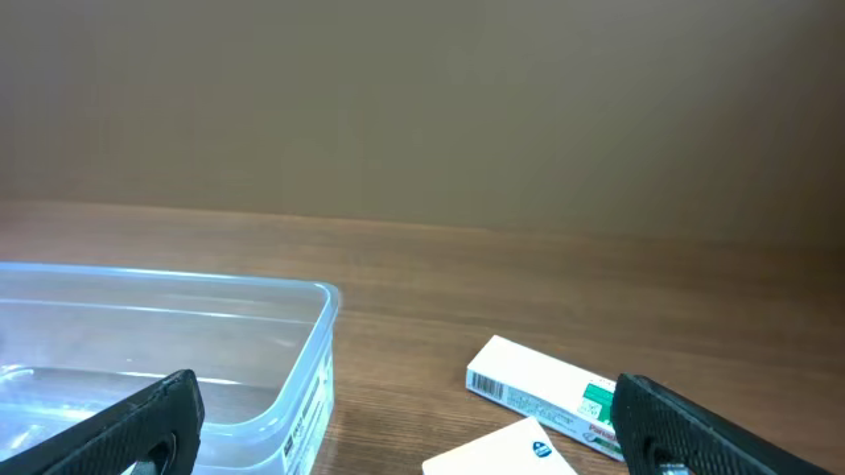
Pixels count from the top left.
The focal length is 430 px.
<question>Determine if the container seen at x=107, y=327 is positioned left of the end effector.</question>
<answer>Yep</answer>
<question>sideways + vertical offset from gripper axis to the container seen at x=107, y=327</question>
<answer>Move the gripper 244 mm to the left and 131 mm down.</answer>
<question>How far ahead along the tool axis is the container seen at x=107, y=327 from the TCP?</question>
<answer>197 mm more.</answer>
